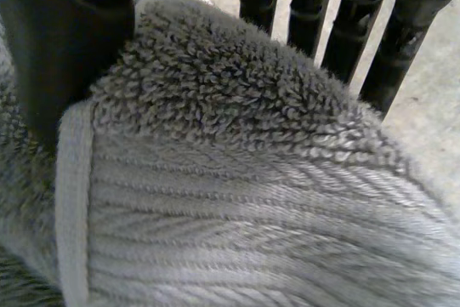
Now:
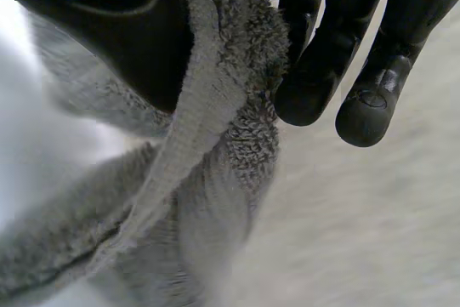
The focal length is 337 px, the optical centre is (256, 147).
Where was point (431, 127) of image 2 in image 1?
out of view
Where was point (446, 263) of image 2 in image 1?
out of view
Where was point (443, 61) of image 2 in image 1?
out of view
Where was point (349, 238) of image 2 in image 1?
out of view
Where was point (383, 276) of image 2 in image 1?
out of view
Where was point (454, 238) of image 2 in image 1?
out of view
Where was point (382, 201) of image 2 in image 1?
out of view
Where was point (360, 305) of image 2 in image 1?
out of view
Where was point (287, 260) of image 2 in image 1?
out of view
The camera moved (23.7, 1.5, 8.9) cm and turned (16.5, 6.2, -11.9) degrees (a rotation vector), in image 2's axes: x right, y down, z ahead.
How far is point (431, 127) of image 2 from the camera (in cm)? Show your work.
Match in image 1: out of view, so can't triangulate
Depth: about 50.6 cm
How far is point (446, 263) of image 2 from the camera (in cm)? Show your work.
Match in image 1: out of view, so can't triangulate
Depth: about 45.2 cm
